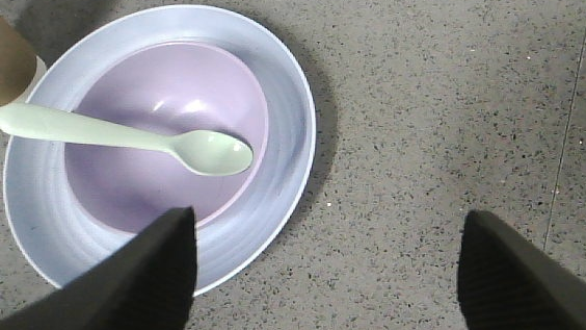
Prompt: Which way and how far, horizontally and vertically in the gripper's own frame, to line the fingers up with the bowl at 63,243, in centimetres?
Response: You'd move 18.1 centimetres to the left and 13.5 centimetres down.

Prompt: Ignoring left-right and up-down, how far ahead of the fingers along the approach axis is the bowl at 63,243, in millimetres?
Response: About 197 millimetres along the axis.

